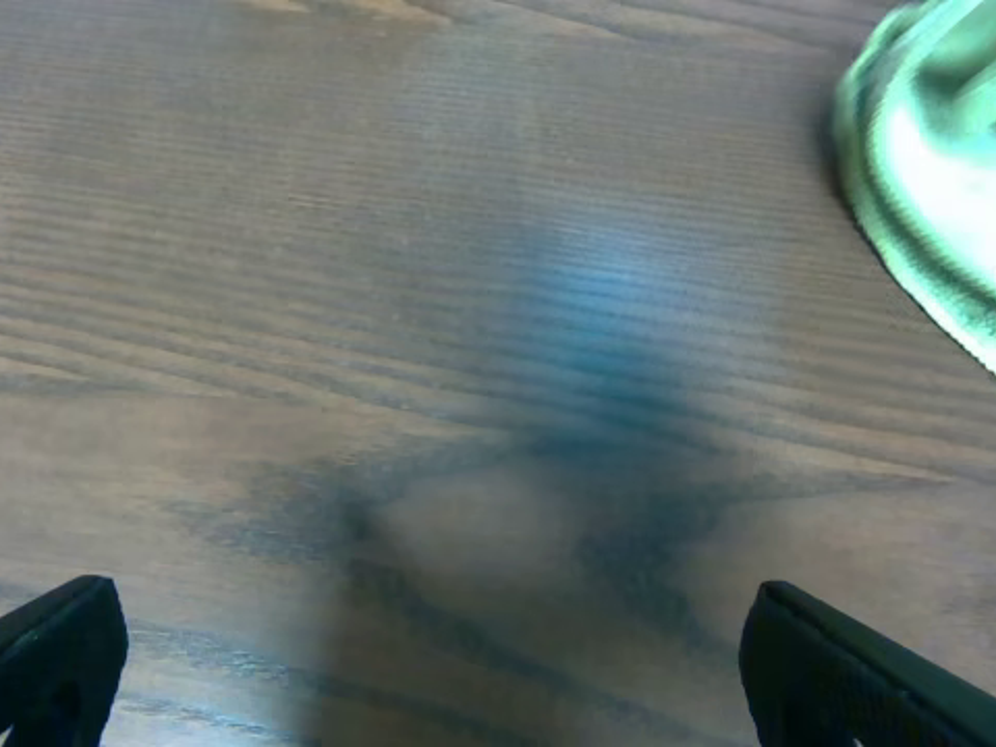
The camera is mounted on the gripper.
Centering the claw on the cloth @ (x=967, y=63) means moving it 0.20 m right and 0.07 m up.
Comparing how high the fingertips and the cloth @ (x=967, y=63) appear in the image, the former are lower.
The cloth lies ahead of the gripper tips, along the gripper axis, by 0.20 m.
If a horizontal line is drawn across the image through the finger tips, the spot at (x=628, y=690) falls below it.
